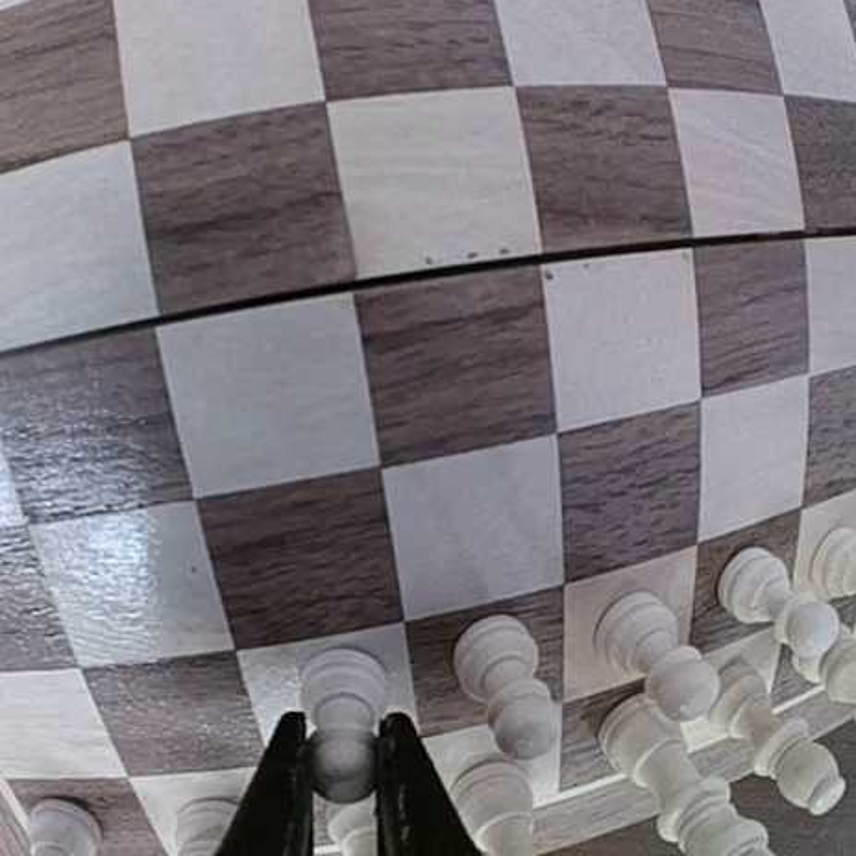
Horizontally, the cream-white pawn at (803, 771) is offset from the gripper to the right.
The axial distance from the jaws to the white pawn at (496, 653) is 1.3 cm.
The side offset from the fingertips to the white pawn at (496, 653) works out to 2.6 cm to the right.
